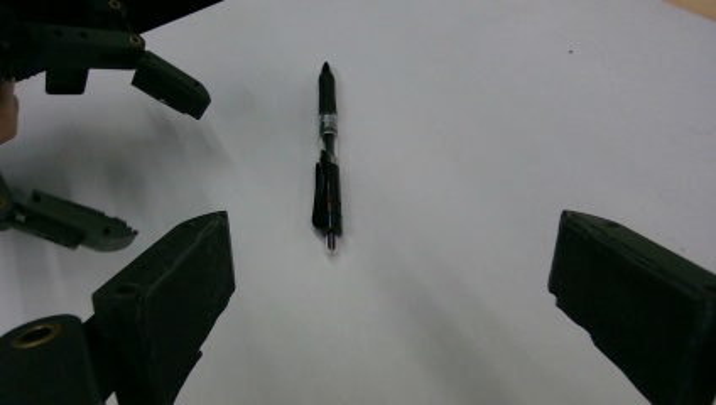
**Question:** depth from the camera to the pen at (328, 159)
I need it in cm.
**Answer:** Somewhere near 21.5 cm.

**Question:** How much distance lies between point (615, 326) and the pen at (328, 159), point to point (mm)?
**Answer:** Straight line: 164 mm.

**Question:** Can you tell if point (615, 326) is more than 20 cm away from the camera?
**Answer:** no

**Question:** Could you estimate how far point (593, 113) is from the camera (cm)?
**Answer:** It's about 22.6 cm away.

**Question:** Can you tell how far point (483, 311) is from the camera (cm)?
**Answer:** Roughly 17.0 cm from the viewpoint.

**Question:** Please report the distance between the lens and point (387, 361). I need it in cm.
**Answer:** Approximately 16.3 cm.

